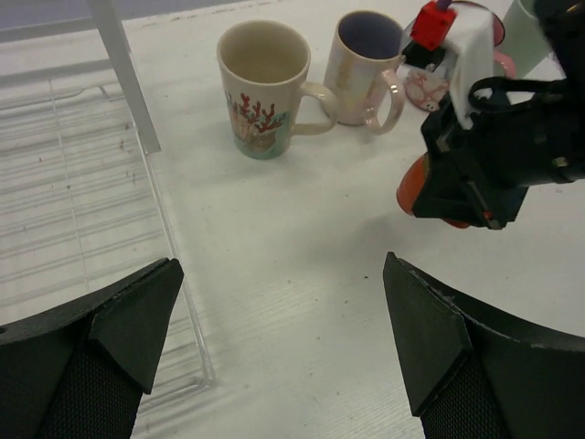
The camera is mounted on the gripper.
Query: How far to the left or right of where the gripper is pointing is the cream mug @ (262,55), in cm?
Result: 2.8cm left.
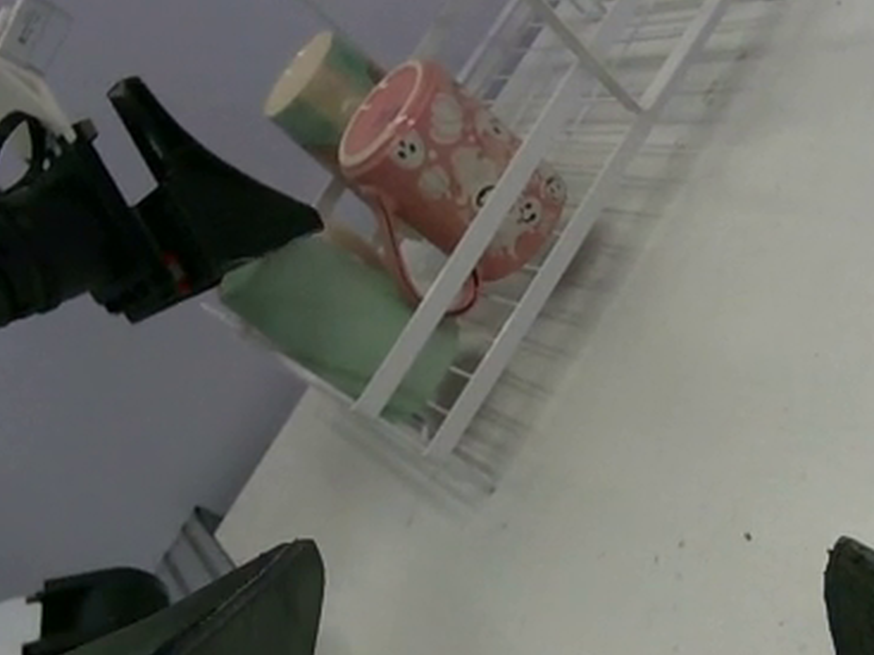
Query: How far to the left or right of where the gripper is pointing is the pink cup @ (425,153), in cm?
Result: 8.6cm left.
